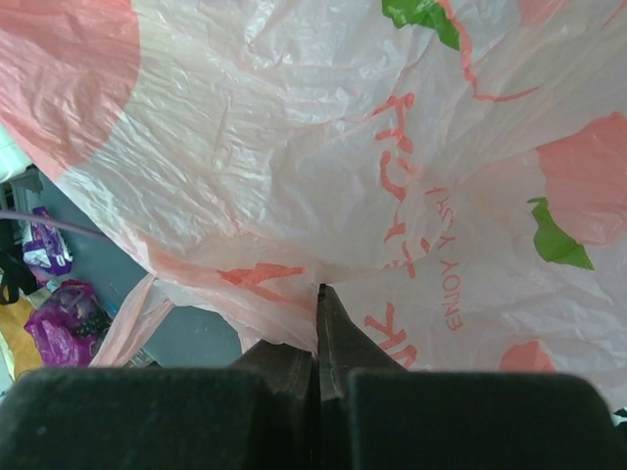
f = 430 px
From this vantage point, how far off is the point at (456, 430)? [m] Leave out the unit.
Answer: 0.031
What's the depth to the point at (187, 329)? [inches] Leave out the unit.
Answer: 26.4
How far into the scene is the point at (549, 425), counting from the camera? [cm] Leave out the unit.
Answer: 3.1
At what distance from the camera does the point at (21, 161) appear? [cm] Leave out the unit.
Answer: 42.0
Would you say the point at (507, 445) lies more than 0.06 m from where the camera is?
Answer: Nope.
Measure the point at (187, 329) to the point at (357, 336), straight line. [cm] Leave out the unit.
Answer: 62.1
